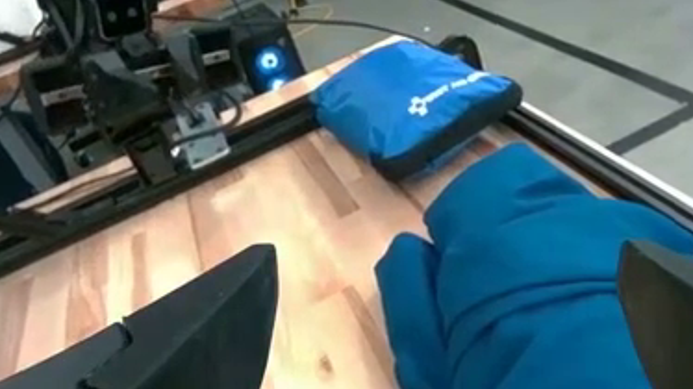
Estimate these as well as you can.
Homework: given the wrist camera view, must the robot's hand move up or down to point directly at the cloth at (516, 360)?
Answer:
Shift down.
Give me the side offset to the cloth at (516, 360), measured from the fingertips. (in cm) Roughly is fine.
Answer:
I'd say 5 cm right.
